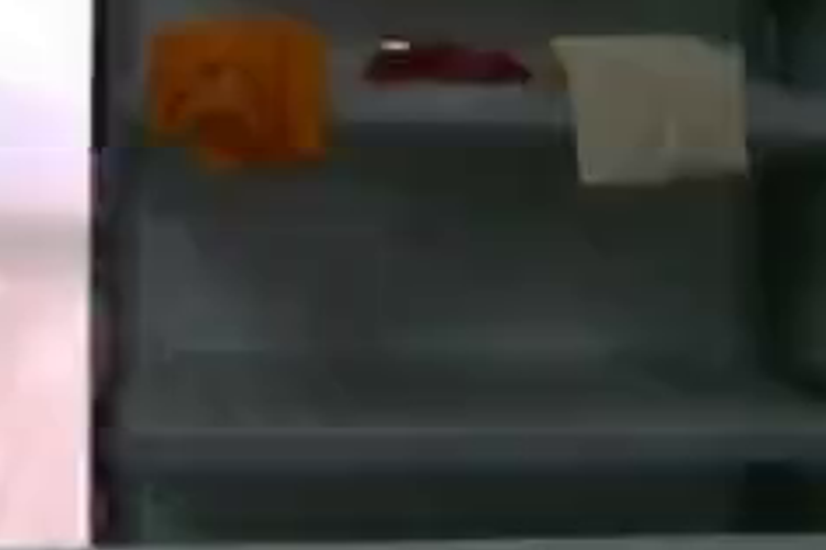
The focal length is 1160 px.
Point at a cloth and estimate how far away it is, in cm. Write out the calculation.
Position in the image: (236, 71)
Edge pixels: (152, 92), (327, 92)
Apparent size = 327 - 152 = 175 px
True size: about 17.8 cm
Depth = focal length * true size / apparent size = 1160 * 17.8 / 175 = 118.0 cm
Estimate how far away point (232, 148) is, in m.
1.173
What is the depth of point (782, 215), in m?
1.591
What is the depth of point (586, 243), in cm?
160.3
